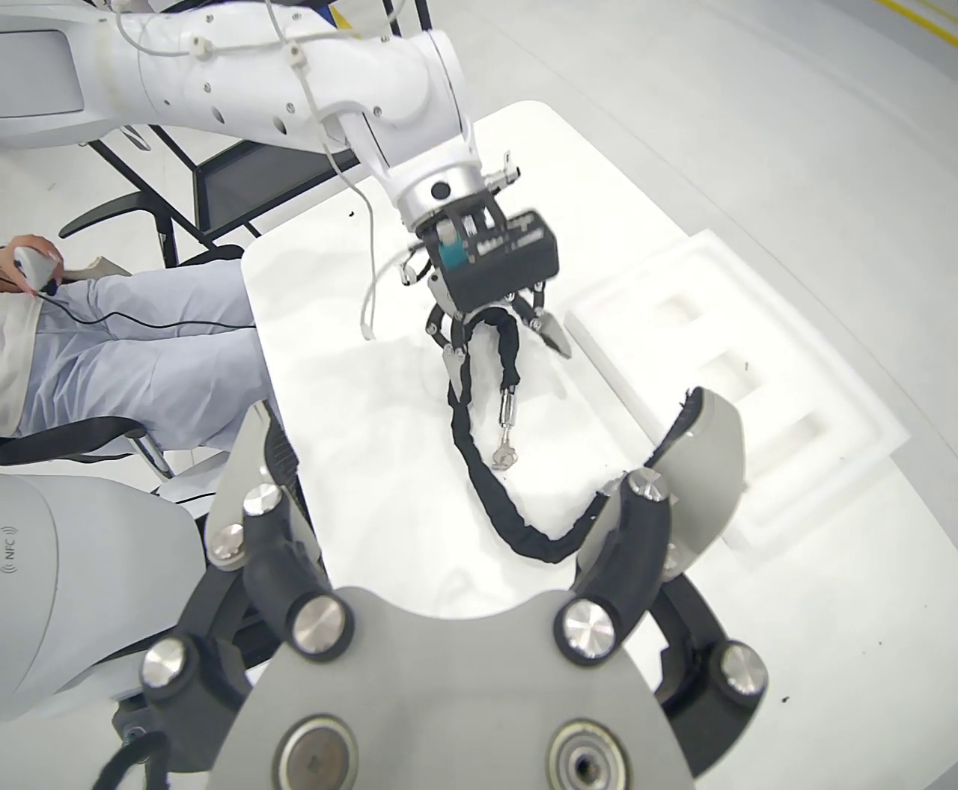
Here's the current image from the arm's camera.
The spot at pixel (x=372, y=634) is 0.358 metres above the tabletop.
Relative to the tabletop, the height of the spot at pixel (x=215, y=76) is 0.312 metres.
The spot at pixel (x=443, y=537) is 0.000 metres above the tabletop.
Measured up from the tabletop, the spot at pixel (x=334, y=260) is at 0.000 metres.
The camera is 0.422 metres above the tabletop.
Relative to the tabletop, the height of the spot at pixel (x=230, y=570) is 0.344 metres.
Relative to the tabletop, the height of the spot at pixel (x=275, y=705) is 0.367 metres.
